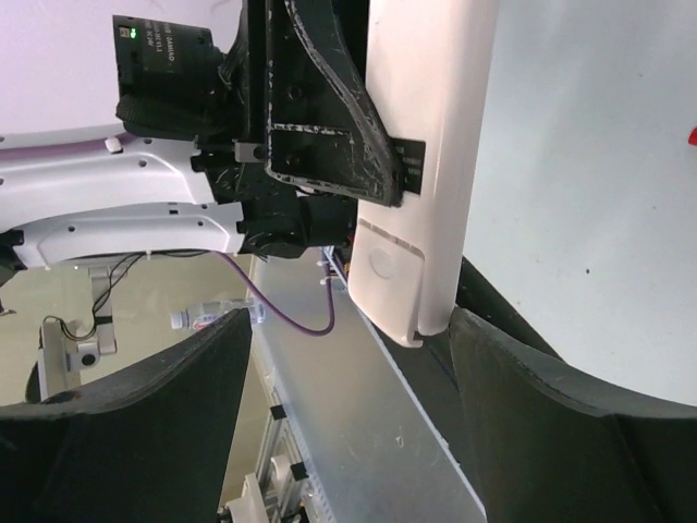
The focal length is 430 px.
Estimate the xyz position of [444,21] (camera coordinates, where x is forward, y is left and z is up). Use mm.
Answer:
(116, -25, 67)

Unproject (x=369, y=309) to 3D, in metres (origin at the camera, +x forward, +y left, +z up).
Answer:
(0.171, -0.007, -0.018)

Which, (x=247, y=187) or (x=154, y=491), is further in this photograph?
(x=247, y=187)

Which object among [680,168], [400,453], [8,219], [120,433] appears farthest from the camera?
[400,453]

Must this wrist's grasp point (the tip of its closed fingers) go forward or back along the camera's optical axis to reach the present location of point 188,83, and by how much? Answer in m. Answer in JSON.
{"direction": "forward", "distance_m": 0.098}

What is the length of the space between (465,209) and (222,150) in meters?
0.22

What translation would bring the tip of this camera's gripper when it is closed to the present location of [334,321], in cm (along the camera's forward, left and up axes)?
(46.1, 2.5, -6.5)

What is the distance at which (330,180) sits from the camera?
174 mm

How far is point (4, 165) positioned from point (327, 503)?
636mm

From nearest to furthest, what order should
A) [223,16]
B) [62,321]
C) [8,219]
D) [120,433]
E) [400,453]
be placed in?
[120,433] → [8,219] → [400,453] → [223,16] → [62,321]

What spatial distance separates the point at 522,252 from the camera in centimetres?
32.0

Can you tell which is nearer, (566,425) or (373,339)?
(566,425)

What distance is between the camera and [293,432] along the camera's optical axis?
0.81 metres

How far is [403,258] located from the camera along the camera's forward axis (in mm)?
147

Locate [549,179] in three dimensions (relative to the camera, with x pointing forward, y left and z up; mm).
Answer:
(294, -136, 59)

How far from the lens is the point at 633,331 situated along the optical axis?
0.25 m

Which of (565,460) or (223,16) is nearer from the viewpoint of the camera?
(565,460)

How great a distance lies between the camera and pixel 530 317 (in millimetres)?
318

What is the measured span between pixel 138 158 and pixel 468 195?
26.3 cm

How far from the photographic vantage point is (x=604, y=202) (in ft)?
0.86

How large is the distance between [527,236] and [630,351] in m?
0.10

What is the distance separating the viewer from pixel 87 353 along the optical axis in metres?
0.82

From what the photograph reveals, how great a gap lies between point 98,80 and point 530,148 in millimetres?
600

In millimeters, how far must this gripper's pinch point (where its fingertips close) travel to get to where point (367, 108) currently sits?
73

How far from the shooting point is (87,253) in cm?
37.6

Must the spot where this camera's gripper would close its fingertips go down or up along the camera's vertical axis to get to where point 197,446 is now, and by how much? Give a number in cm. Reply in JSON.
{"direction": "down", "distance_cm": 2.4}

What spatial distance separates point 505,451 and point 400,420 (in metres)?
0.41
